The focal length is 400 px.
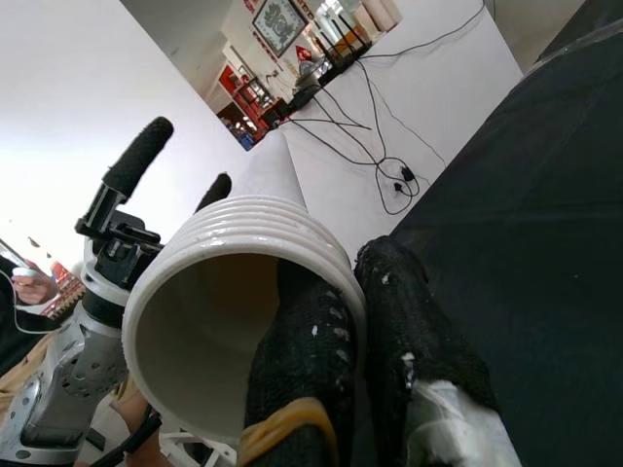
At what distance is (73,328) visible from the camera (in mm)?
235

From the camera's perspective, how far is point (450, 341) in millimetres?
62

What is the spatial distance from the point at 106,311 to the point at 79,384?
0.048 metres

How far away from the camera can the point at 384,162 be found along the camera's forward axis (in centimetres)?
135.8

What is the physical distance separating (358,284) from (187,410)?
0.162 feet

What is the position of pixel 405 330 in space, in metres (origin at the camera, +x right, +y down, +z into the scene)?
(0.014, 0.016, 0.063)

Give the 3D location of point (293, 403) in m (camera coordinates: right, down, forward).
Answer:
(-0.003, 0.027, 0.059)

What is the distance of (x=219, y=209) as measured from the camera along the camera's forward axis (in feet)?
0.277

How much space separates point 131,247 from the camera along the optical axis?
0.786 ft

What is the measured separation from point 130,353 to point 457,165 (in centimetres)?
48.1

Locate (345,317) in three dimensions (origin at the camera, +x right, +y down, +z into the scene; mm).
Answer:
(5, 15, 65)

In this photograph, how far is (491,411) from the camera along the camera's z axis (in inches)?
2.41

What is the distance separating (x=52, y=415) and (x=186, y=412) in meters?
0.211

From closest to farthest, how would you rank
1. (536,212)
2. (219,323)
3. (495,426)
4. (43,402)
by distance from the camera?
(495,426) → (219,323) → (43,402) → (536,212)

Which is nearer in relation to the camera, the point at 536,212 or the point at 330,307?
the point at 330,307

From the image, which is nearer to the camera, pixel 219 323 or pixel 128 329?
pixel 128 329

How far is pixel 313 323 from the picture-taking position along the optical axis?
62 millimetres

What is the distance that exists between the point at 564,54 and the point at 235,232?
684mm

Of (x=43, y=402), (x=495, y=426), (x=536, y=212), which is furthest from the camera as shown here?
(x=536, y=212)

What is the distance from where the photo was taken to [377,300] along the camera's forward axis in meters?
0.072

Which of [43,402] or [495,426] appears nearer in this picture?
[495,426]

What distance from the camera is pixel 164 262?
0.072m
